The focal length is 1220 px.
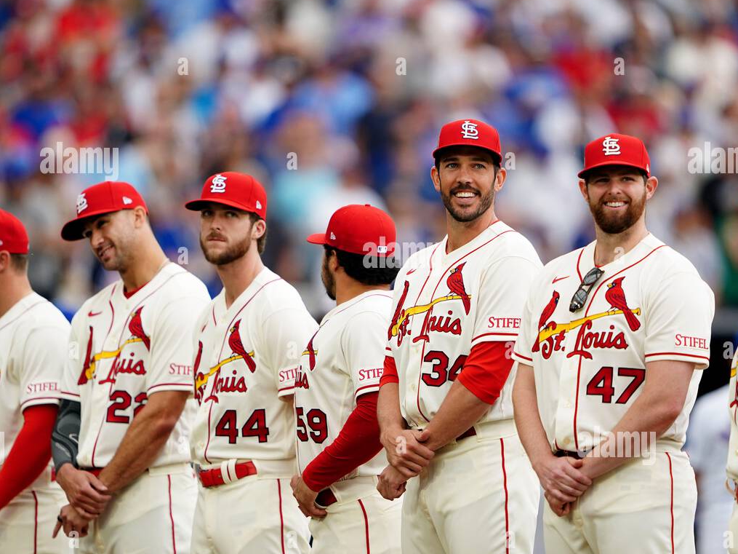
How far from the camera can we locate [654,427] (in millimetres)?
3496

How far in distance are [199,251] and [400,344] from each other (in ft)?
13.9

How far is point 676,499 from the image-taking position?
11.7 feet

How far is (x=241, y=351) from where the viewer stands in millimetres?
4406

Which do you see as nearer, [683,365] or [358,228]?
[683,365]

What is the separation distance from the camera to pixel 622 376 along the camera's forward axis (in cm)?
362

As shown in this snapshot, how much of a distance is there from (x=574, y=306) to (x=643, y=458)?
0.51 meters

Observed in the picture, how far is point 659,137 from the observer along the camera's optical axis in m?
8.97

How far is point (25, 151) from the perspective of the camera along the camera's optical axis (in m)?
9.21

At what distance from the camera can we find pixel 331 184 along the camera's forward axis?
8.32 meters

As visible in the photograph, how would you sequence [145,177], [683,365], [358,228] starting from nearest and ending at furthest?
[683,365] → [358,228] → [145,177]

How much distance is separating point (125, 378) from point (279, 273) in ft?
10.8

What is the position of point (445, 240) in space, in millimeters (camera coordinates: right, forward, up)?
(269, 4293, 128)

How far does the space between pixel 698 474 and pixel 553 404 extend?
8.18 feet

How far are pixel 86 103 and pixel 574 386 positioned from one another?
672 cm

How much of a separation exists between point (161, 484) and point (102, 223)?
1034 millimetres

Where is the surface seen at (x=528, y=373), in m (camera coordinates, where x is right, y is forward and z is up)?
(0.50, 3.83, -0.30)

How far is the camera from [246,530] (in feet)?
14.1

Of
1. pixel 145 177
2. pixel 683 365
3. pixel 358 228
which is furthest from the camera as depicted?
pixel 145 177

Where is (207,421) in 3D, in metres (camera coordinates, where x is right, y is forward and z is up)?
(-0.58, 4.40, -0.52)

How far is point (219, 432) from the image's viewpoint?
4.37 m

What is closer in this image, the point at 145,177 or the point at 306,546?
the point at 306,546

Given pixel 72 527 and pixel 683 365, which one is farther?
pixel 72 527
